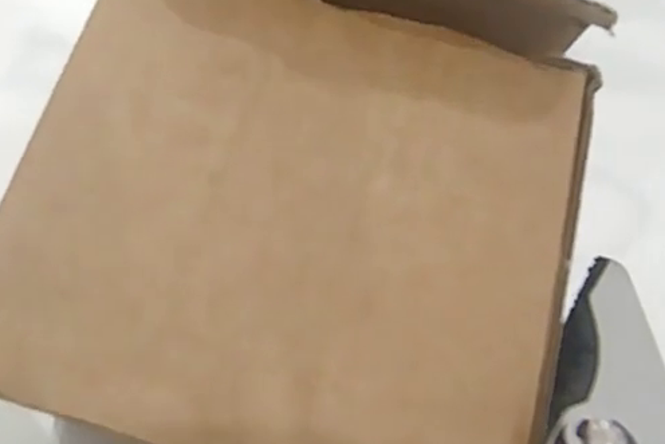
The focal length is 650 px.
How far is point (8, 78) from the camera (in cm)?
21.3
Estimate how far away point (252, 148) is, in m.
0.103
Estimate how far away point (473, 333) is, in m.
0.095
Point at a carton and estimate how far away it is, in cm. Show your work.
Location: (296, 263)
Edge pixels: (40, 120), (564, 288)
Size in pixels = √((564 − 40)² + (288 − 120)²) = 550 px
Actual size ≈ 8.7 cm
Depth = focal length × actual size / size in pixels = 650 × 8.7 / 550 = 10.3 cm
